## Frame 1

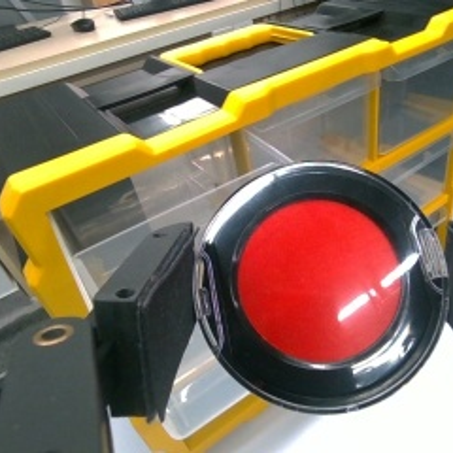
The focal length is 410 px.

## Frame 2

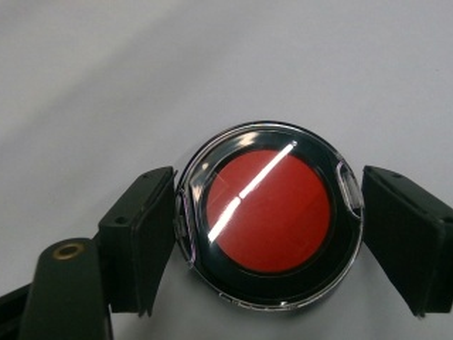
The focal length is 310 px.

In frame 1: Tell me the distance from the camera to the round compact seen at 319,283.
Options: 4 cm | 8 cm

8 cm

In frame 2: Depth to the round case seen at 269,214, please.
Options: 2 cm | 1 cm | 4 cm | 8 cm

8 cm

